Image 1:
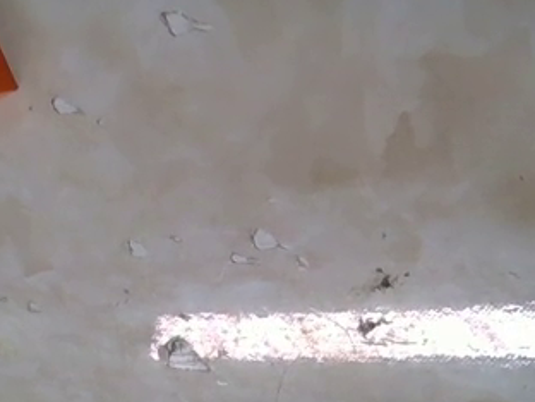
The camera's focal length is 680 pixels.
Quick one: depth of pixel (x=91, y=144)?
233 millimetres.
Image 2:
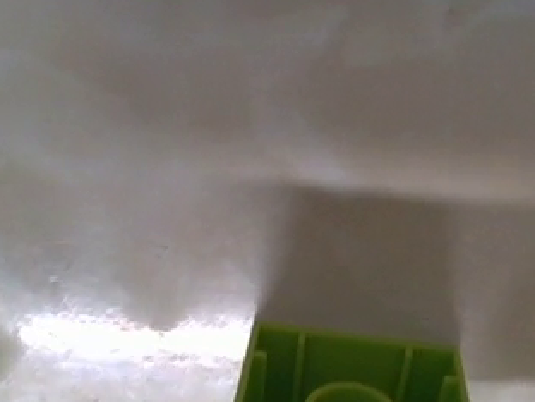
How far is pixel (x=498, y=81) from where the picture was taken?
84 millimetres.
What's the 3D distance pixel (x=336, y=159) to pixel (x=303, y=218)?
10 millimetres.
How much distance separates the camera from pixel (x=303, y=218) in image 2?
95 millimetres.
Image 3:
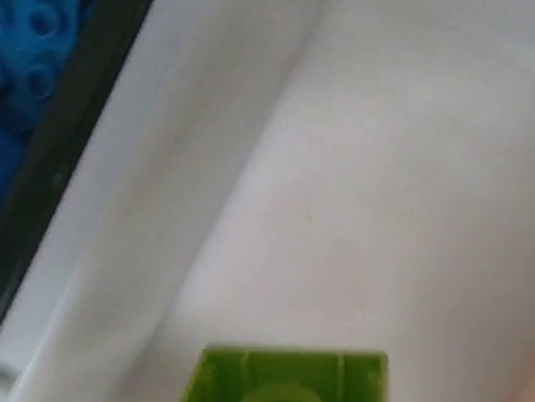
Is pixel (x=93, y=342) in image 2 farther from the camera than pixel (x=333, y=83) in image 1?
No.
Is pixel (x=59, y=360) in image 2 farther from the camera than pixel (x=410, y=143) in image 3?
No.
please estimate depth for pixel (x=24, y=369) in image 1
271 millimetres.
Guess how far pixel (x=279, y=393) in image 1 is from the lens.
235 millimetres.
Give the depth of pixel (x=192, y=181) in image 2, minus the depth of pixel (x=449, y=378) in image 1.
-117 millimetres.
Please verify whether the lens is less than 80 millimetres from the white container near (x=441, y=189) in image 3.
No.
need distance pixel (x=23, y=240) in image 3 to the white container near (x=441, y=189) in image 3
112 millimetres.
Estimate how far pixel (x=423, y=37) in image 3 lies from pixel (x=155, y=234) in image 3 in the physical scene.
93 millimetres.
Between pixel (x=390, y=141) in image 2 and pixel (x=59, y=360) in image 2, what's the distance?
65 millimetres.
